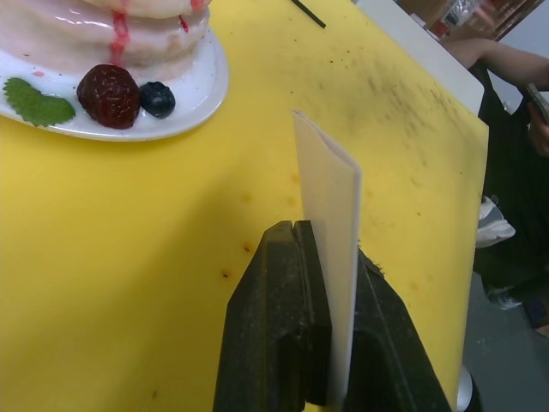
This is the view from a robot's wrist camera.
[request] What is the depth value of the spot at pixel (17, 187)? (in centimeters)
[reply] 9.9 centimeters.
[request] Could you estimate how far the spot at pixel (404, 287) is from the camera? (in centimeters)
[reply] 16.8 centimeters.
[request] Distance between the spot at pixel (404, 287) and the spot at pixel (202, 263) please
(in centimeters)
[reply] 10.6 centimeters.
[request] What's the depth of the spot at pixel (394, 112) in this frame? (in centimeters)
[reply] 26.0 centimeters.
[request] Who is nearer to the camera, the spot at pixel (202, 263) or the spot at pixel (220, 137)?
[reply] The spot at pixel (202, 263).
